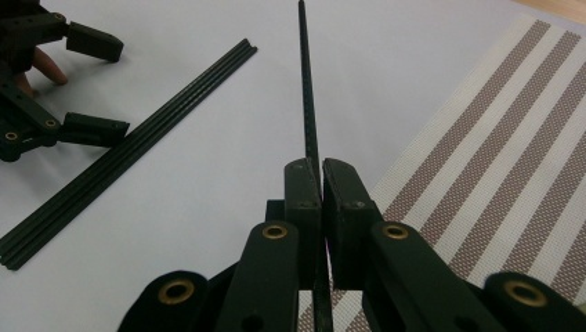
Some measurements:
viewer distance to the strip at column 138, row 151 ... 22.3 cm
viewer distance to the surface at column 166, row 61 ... 26.8 cm
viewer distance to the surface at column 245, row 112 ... 23.2 cm
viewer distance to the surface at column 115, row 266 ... 18.9 cm
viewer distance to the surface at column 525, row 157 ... 19.3 cm
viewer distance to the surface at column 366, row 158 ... 20.4 cm
